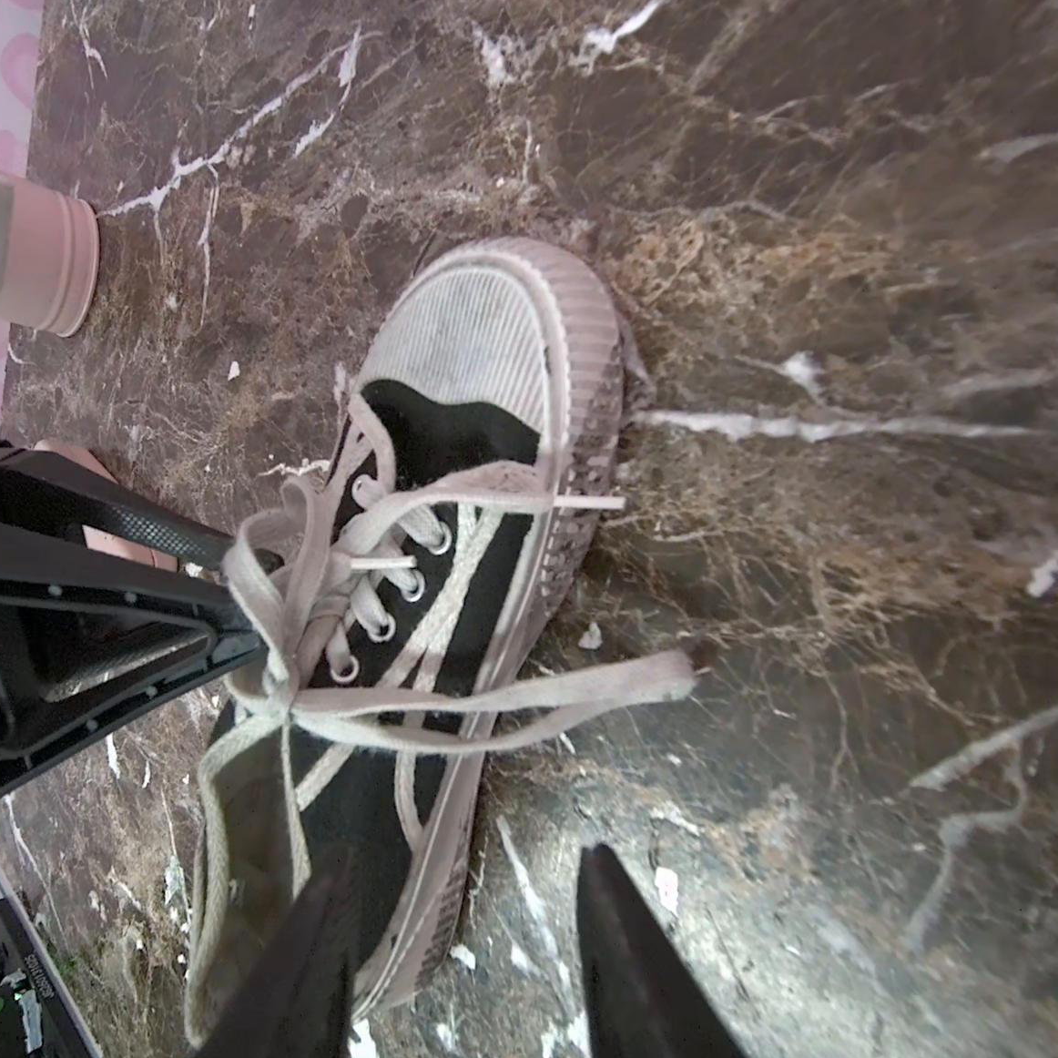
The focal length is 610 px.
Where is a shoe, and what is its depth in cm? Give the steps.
Location: (434, 548)
Opposite edges: (184, 1011), (622, 381)
Apparent size = √((622 − 184)² + (1011 − 381)²) = 767 px
Real size ≈ 21.0 cm
Distance from the camera = focal length × real size ÷ apparent size = 610 × 21.0 ÷ 767 = 16.7 cm
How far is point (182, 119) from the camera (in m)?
0.36
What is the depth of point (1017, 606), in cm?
13.0
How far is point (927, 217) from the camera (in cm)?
14.1
